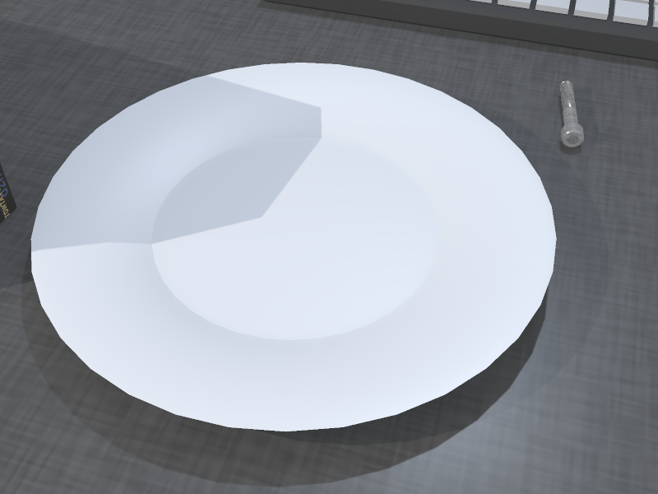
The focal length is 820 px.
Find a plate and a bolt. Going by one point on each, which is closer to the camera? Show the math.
Plate: at (293, 246), depth ≈ 30.8 cm
Bolt: at (570, 117), depth ≈ 35.9 cm
Depths: 30.8 < 35.9
Closer: plate
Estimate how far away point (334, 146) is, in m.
0.35
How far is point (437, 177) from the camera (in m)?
0.33
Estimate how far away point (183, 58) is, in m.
0.40
